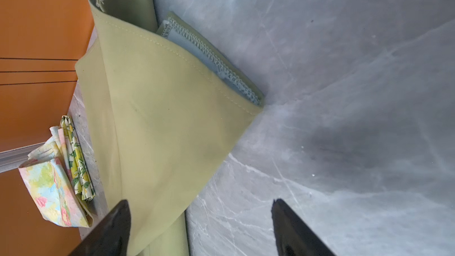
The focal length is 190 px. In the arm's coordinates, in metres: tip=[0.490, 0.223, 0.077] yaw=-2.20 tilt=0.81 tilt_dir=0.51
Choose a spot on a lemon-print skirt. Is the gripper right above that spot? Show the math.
Lemon-print skirt: pixel (77, 159)
Where the gripper would land: (255, 165)
Error right in the picture ≈ -0.398 m
Error up in the picture ≈ -0.116 m (as if seen from straight overhead; perspective puts the point's pixel above the landing spot)
Picture right, in the arm's axes = (cos(yaw), sin(yaw)) = (cos(-2.20), sin(-2.20)) = (-0.589, -0.808)
Picture up, in the arm's axes = (-sin(yaw), cos(yaw)) = (0.808, -0.589)
Move = error right × picture right + error up × picture up = -0.398 × (-0.589, -0.808) + (-0.116) × (0.808, -0.589) = (0.141, 0.390) m
New position = tip + move = (0.490, 0.223) + (0.141, 0.390) = (0.631, 0.613) m
Distance to move = √(0.141² + 0.390²) = 0.415 m
Lined up (within 0.02 m)? 0.415 ≥ 0.02, so no
